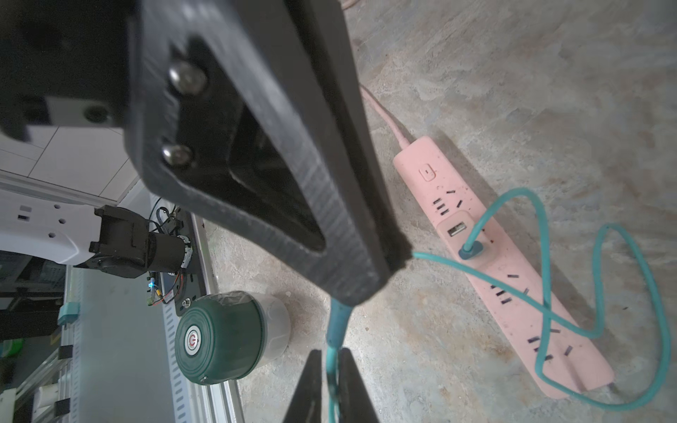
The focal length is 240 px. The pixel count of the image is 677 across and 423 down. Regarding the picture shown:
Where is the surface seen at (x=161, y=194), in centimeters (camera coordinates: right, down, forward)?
(-6.0, -1.0, 8.5)

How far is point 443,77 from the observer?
289 millimetres

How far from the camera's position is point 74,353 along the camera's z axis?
1.953 feet

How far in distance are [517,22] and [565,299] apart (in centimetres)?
27.4

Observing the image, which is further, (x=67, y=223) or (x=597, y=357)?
(x=67, y=223)

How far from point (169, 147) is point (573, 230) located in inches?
11.56

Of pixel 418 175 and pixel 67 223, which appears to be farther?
pixel 67 223

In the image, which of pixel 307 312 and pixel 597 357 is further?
pixel 307 312

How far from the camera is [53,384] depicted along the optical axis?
23.10 inches

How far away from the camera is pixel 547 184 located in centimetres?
22.0

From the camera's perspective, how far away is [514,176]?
0.233 m

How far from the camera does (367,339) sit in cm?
26.7

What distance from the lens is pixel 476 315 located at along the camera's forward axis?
224 millimetres

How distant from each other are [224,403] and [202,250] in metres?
0.231

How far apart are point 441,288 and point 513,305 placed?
0.204 feet

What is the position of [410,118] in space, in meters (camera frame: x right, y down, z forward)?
(0.104, -0.125, 0.300)

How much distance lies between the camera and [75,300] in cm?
64.2
